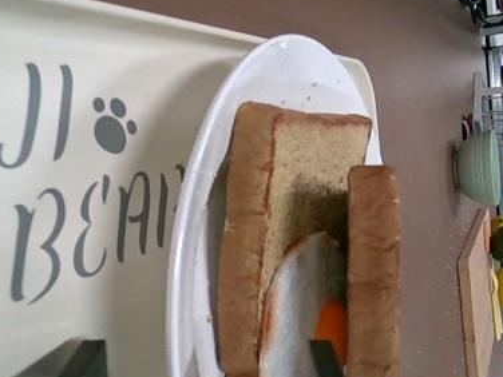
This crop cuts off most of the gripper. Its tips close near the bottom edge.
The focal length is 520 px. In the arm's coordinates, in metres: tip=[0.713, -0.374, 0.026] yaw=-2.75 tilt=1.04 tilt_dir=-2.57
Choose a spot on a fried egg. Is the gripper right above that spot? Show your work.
Fried egg: pixel (294, 338)
Going straight down, the gripper lands at: (134, 350)
Gap right in the image ~ 0.058 m
Gap up in the image ~ -0.006 m (measured parallel to the ground, though from here the point appears above the landing spot)
Image right, in the arm's axes = (cos(yaw), sin(yaw)) = (cos(-2.75), sin(-2.75)) = (-0.924, -0.382)
Image up, in the arm's axes = (-sin(yaw), cos(yaw)) = (0.382, -0.924)
Move = gap right * image right + gap up * image up = 0.058 * (-0.924, -0.382) + (-0.006) * (0.382, -0.924) = (-0.056, -0.017) m
New position = tip + move = (0.713, -0.374) + (-0.056, -0.017) = (0.657, -0.391) m
Distance to move = sqrt((-0.056)**2 + (-0.017)**2) = 0.059 m
Lined up (within 0.02 m)? 0.059 >= 0.02, so no
